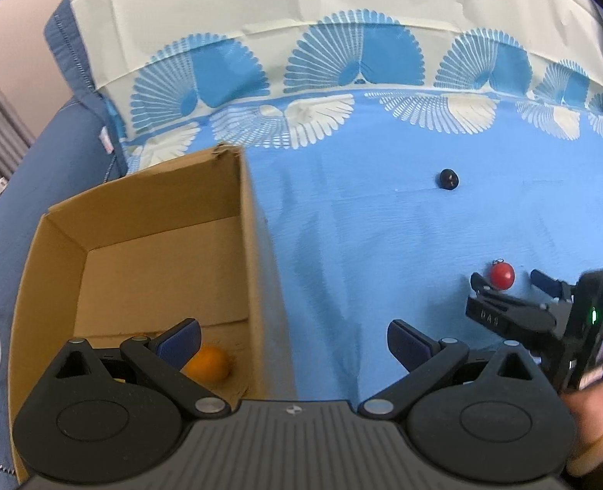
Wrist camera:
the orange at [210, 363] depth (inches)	8.7
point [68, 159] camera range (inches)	13.0
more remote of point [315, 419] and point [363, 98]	point [363, 98]
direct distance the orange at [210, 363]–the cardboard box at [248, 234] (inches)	4.7
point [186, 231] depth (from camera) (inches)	12.9
